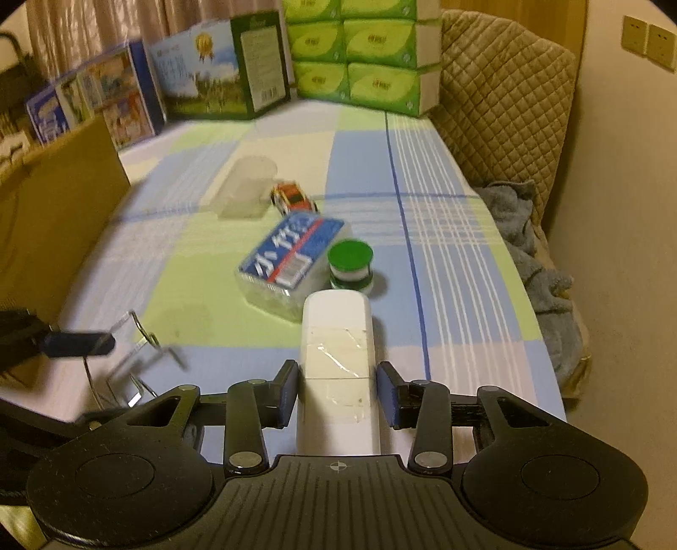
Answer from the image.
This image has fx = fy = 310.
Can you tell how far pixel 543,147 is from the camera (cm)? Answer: Its depth is about 58.5 centimeters.
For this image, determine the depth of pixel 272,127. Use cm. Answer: Close to 45.8 centimeters.
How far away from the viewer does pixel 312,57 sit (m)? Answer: That's 0.456 meters.
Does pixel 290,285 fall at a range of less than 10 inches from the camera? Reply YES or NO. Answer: YES
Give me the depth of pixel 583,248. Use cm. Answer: 63.6 centimeters.
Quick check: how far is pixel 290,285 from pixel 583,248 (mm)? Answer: Roughly 805 millimeters in a straight line.
